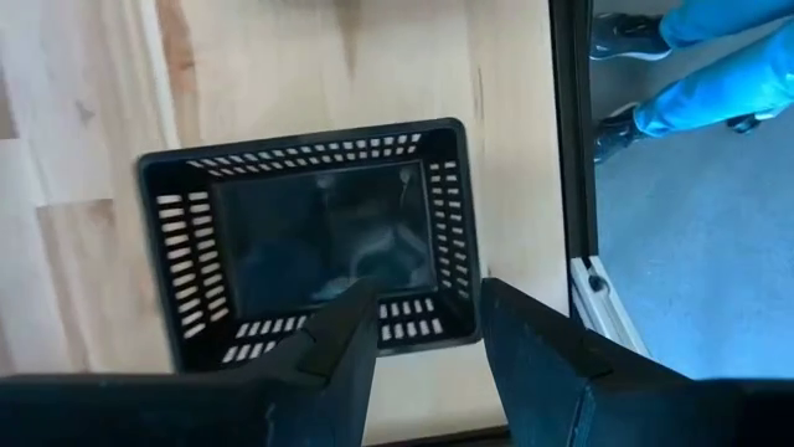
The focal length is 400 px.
The along-axis distance from the fingertips to the black basket @ x=316, y=241 works out to 0.13m.
In the photo, the black basket @ x=316, y=241 is found to the left of the gripper.
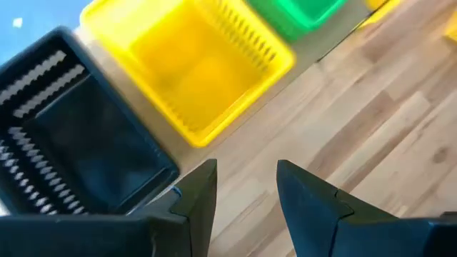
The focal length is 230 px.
The along-axis distance from the fingertips to the black basket @ x=78, y=143 works out to 0.12m.
In the photo, the black basket @ x=78, y=143 is found to the left of the gripper.
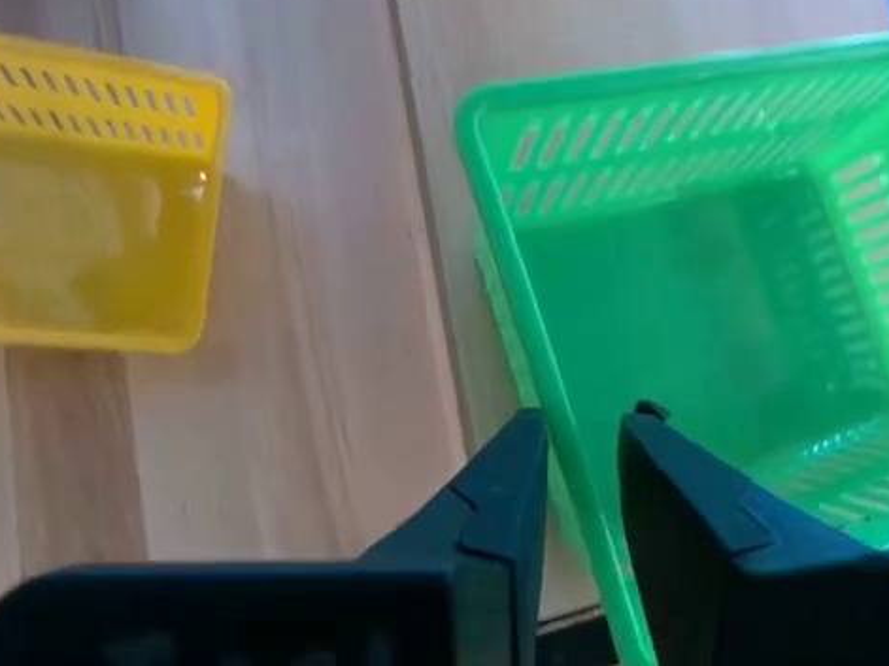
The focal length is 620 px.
The along-axis distance from the fingertips to the bright green basket @ x=801, y=291 works out to 0.23m.
In the photo, the bright green basket @ x=801, y=291 is found to the right of the gripper.
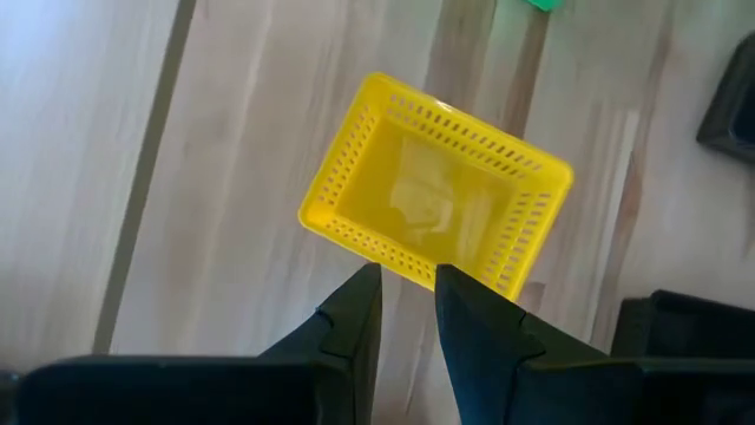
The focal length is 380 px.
The along-axis distance from the fingertips to the yellow basket @ x=429, y=195 works out to 0.20m.
In the photo, the yellow basket @ x=429, y=195 is found to the right of the gripper.
